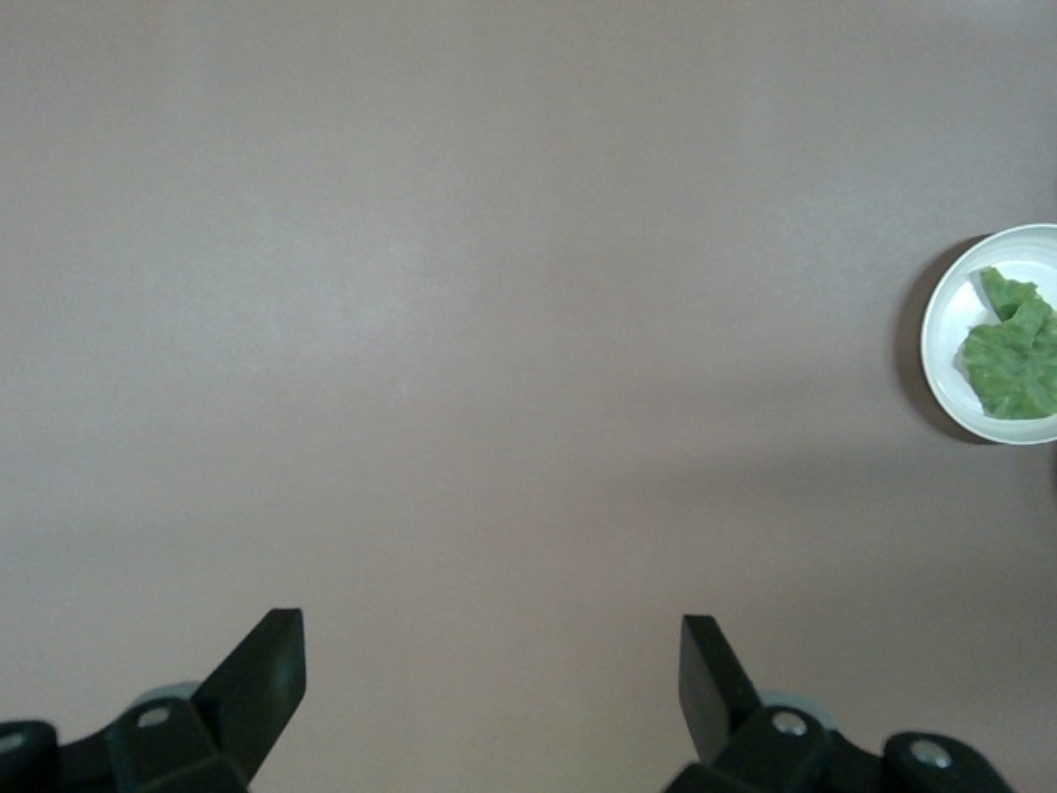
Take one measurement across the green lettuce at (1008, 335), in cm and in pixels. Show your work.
Actual size ≈ 12.8 cm
Edge pixels: (1008, 280), (1008, 418)
Size in the image = 418 - 280 = 138 px
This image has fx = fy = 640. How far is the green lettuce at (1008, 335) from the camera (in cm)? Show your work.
Depth = focal length × actual size / size in the image = 640 × 12.8 / 138 = 59.4 cm
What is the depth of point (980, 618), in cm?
62.9
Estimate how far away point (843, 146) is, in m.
0.580
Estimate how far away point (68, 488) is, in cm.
63.5
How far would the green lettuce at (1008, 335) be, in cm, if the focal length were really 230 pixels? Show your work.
Depth = focal length × actual size / size in the image = 230 × 12.8 / 138 = 21.3 cm
